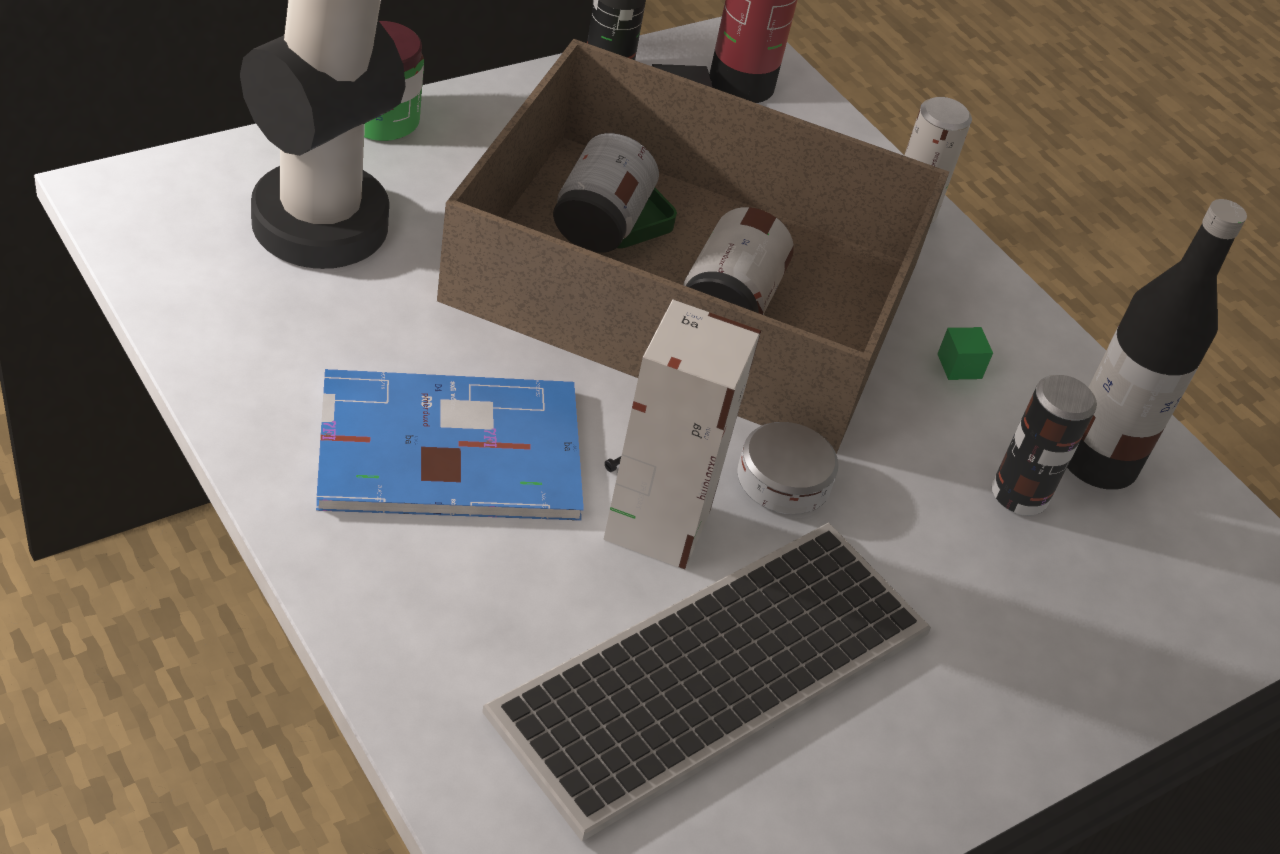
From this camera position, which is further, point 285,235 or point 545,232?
point 545,232

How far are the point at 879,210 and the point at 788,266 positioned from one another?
0.354 feet

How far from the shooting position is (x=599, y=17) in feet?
5.929

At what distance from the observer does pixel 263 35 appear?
77.40 inches

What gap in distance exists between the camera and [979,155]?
3.388 m

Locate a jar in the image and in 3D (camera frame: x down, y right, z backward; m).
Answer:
[743,259], at (-0.156, 0.096, -1.577)

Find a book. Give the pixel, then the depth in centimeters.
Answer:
(449,446), 145.5 centimeters

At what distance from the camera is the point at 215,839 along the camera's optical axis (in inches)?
83.88

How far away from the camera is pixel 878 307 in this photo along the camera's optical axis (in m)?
1.683

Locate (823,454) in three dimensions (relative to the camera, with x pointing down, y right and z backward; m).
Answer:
(0.024, 0.161, -1.488)

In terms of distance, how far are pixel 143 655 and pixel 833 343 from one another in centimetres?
124.5

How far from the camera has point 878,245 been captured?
1.737 meters

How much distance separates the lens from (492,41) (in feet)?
7.106

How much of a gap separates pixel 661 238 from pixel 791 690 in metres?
0.553

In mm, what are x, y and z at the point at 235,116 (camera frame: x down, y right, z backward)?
(-370, -483, -2025)

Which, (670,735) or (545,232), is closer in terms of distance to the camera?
(670,735)

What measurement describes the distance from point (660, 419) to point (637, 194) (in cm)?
38.3

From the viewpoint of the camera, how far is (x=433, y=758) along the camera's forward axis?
126.0 cm

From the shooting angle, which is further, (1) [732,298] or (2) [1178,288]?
(1) [732,298]
